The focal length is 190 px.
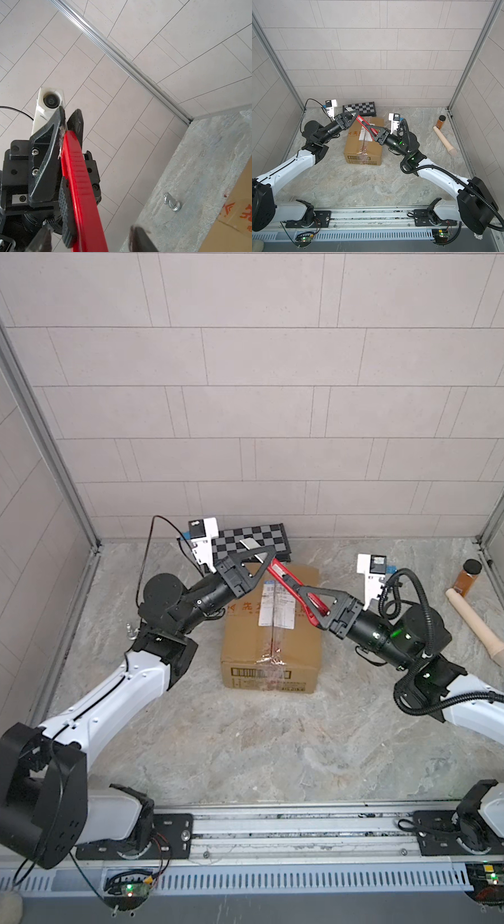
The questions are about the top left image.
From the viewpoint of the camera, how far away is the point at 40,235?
0.244ft

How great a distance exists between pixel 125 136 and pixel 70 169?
664 mm

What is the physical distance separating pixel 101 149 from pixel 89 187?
24.98 inches

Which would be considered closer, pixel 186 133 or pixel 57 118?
pixel 57 118

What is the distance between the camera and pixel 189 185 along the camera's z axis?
594mm

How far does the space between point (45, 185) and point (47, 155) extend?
2.6 cm

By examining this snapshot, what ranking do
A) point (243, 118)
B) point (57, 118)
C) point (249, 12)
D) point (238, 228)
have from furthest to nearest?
1. point (243, 118)
2. point (249, 12)
3. point (238, 228)
4. point (57, 118)

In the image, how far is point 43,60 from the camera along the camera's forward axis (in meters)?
0.682

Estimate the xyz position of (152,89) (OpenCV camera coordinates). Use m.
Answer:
(0.099, -0.136, 0.822)

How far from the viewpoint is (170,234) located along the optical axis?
52.6 cm

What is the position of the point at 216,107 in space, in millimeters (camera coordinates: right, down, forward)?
(303, -57, 745)

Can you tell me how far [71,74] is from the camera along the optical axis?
0.718 metres

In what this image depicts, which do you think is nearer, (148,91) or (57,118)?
(57,118)

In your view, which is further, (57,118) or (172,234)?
(172,234)

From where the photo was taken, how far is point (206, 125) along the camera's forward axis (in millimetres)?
736

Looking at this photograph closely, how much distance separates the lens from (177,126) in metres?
0.871

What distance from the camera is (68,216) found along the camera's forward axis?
0.308ft

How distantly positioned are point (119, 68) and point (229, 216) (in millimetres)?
631

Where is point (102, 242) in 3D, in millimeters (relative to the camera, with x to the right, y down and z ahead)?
(-11, 49, 83)

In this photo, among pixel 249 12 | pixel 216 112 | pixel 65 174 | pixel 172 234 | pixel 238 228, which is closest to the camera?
pixel 65 174

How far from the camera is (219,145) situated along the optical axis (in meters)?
0.616

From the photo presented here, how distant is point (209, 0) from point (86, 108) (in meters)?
0.462

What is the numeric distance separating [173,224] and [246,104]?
1.308ft
